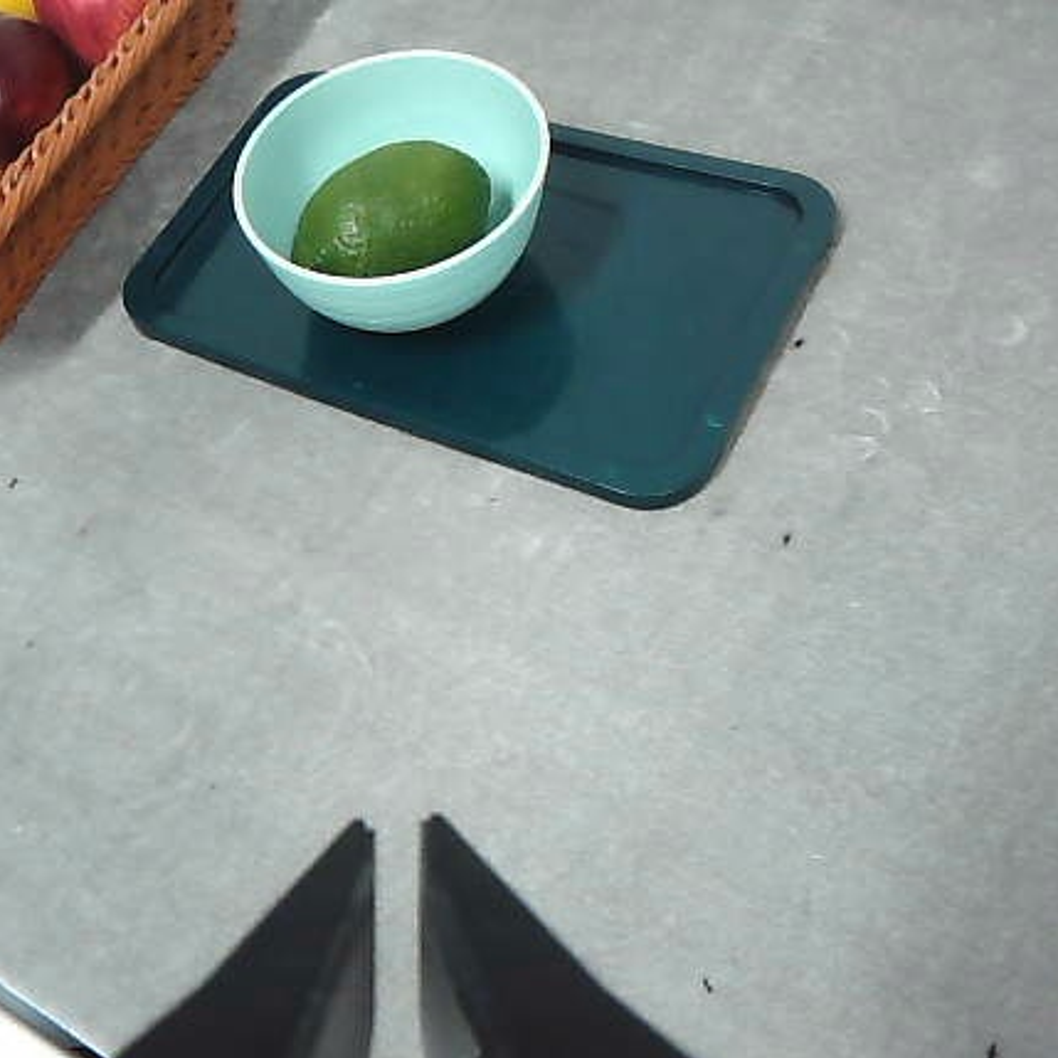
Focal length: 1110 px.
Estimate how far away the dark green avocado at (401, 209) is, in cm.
42.0
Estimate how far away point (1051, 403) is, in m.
0.385
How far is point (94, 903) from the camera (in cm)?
36.3
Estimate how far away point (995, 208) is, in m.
0.428
